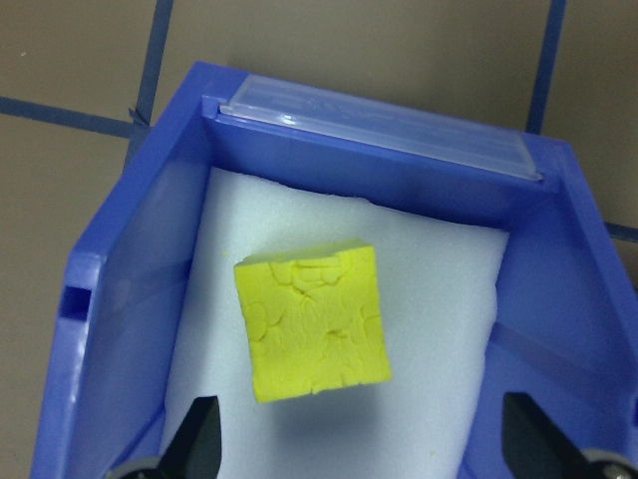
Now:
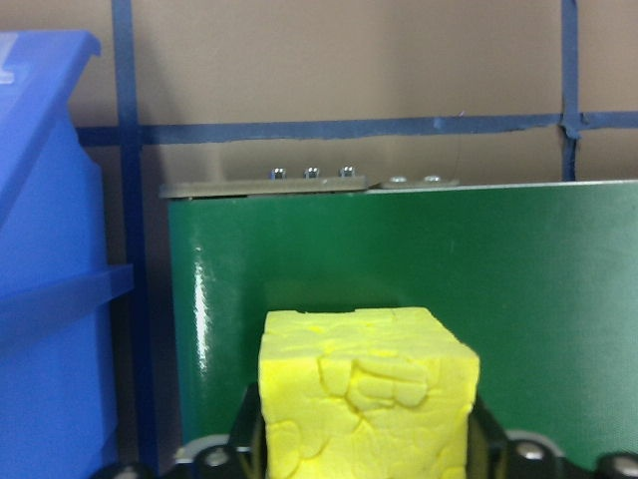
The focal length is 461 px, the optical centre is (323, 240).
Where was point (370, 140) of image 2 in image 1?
out of view
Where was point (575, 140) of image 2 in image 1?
out of view
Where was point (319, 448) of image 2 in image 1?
moved
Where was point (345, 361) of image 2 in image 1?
moved
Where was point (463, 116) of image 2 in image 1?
out of view
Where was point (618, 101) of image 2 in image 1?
out of view
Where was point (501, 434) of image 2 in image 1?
on the gripper
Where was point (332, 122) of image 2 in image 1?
out of view
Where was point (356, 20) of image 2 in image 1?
out of view
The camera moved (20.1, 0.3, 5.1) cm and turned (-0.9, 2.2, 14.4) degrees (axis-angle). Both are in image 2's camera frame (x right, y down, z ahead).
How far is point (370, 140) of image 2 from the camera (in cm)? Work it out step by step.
In image 1: out of view, so can't triangulate
Estimated depth ≈ 24.7 cm
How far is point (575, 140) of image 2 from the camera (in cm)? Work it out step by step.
In image 1: out of view, so can't triangulate
Estimated depth ≈ 25.6 cm
